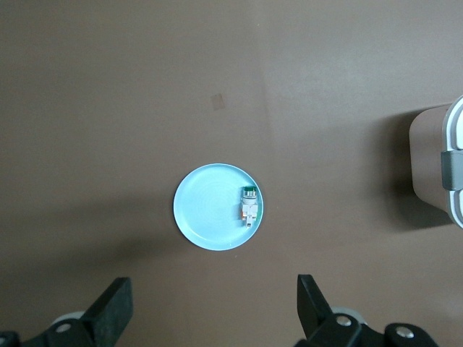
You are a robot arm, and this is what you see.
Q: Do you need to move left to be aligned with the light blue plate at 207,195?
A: Yes.
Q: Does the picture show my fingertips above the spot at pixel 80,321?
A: Yes.
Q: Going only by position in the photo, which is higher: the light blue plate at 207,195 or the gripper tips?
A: The light blue plate at 207,195.
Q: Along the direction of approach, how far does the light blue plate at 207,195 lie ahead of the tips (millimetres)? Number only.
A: 422
